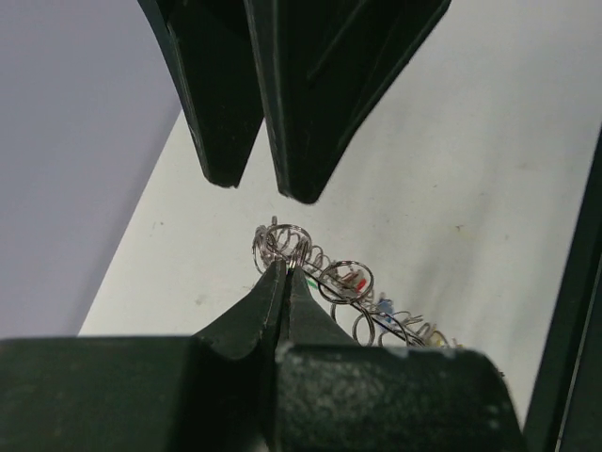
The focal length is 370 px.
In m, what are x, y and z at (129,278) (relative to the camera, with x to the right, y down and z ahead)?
(-0.310, 0.087, 0.673)

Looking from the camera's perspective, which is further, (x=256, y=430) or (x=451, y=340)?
(x=451, y=340)

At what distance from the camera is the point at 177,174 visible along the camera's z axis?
703 mm

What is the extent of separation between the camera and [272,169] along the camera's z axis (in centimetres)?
59.4

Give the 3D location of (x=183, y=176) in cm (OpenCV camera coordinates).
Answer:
(-21.6, -10.1, 69.3)

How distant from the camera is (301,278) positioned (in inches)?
4.89

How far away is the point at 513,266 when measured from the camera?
389 millimetres

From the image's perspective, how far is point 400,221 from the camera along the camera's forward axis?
465 millimetres

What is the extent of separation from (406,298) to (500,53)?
1.113 ft

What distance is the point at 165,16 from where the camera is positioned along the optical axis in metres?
0.129

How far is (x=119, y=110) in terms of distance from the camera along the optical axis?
678 millimetres

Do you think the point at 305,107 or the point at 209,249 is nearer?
the point at 305,107

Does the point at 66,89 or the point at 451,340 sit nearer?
the point at 451,340

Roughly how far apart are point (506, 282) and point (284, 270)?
34.1 centimetres

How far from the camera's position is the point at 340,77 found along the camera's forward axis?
11.2cm

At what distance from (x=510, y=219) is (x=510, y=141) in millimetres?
98

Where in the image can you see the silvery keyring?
[364,307]

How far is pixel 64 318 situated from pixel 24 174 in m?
0.273
